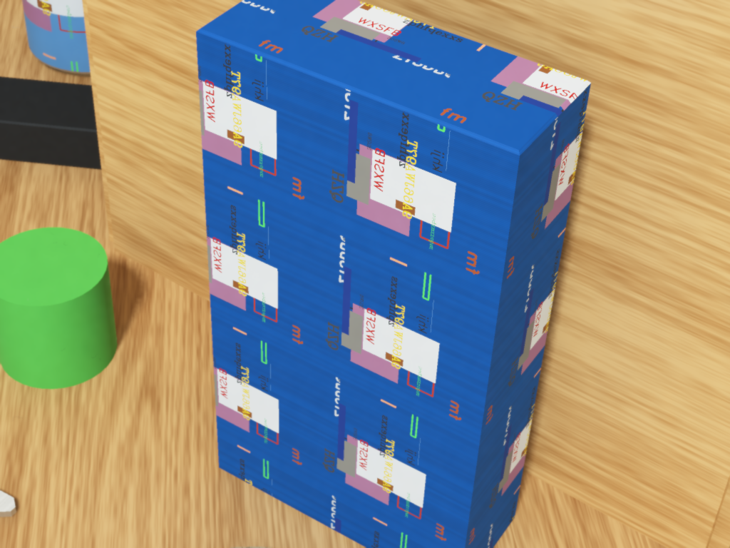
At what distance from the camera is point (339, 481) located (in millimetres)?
410

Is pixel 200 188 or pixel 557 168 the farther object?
pixel 200 188

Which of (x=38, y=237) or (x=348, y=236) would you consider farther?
(x=38, y=237)

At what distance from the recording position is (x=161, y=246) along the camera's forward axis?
51.1cm

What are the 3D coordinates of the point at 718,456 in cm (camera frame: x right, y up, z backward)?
(10.7, -5.5, -39.3)

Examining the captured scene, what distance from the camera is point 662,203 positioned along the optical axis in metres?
0.36

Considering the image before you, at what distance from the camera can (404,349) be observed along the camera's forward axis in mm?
359

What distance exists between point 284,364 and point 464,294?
80mm

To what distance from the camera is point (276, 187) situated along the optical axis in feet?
1.15

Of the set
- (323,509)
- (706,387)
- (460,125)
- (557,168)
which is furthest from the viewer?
(323,509)

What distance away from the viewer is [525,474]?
0.45 meters

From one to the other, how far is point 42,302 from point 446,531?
16.1 centimetres

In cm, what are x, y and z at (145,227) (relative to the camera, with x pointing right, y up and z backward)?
(-8.6, 1.8, -51.1)

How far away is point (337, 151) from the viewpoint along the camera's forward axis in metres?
0.33

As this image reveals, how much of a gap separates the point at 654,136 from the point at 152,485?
0.21m

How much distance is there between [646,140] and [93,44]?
0.22 m

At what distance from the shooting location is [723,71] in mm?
324

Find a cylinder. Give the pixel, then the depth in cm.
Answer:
[55,308], 44.8 cm
